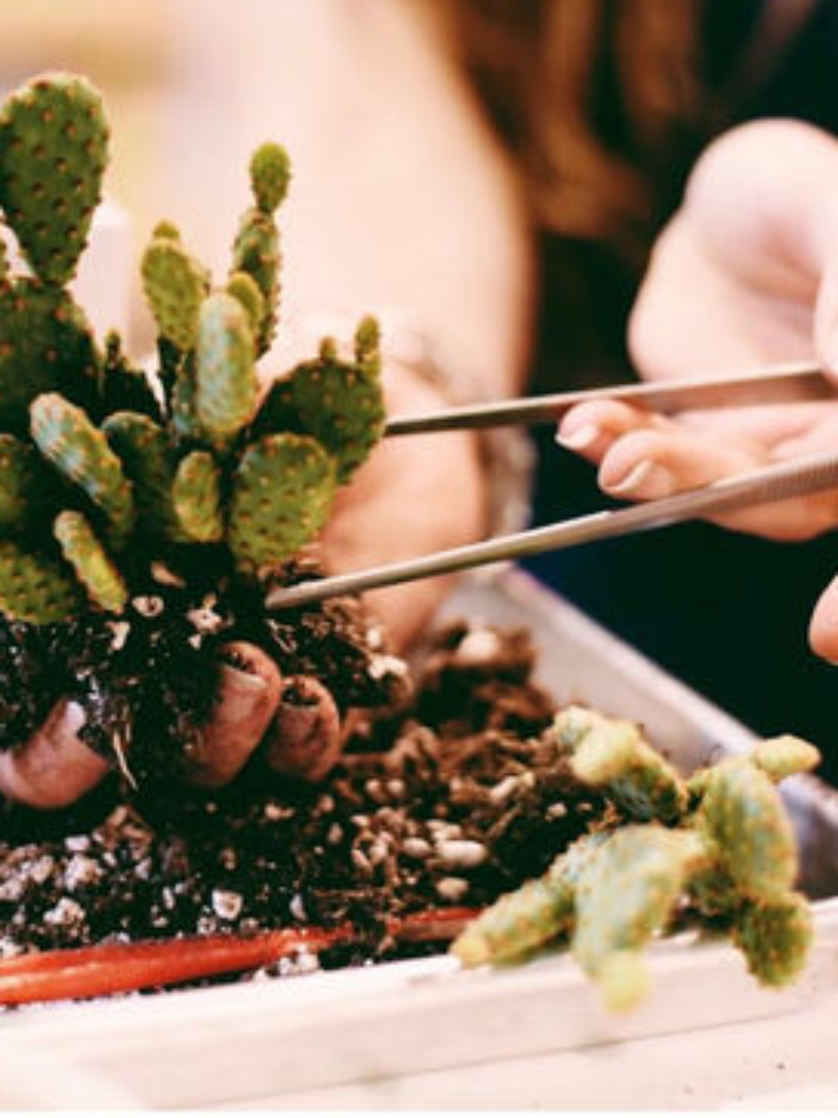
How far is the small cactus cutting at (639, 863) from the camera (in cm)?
38.6
